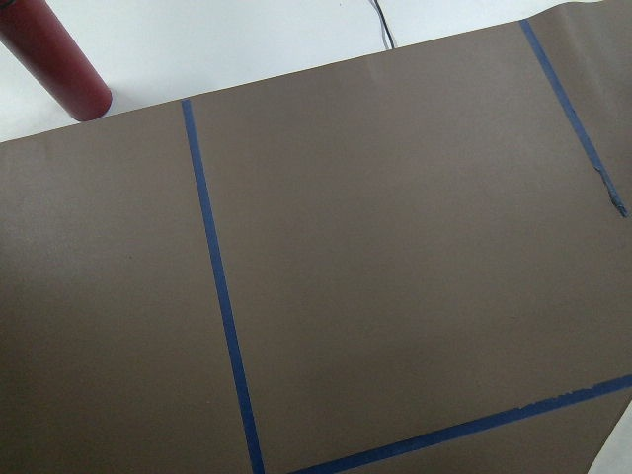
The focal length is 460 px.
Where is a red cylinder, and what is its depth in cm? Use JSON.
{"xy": [49, 49], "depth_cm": 50.0}
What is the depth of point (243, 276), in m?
0.446
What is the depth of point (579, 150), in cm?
47.9
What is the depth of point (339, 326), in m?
0.428
